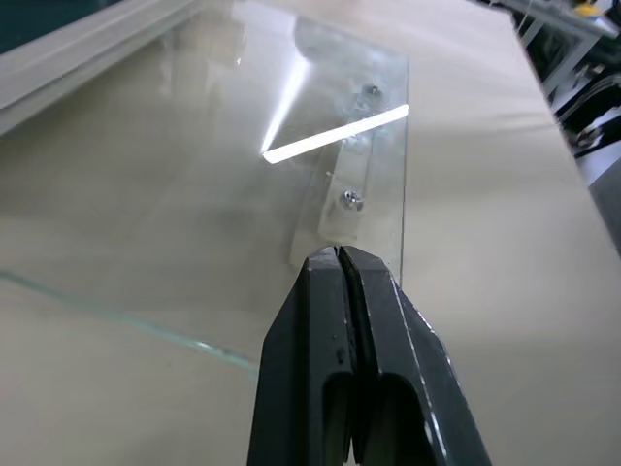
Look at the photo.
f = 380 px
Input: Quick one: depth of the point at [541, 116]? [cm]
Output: 32.4
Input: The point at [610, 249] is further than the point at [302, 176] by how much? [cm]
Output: 4.0
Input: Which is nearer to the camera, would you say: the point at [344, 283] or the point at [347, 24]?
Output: point at [344, 283]
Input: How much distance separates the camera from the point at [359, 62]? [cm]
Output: 28.4
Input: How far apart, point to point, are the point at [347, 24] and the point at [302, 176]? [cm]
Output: 21.8
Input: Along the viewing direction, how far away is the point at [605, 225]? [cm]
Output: 25.5
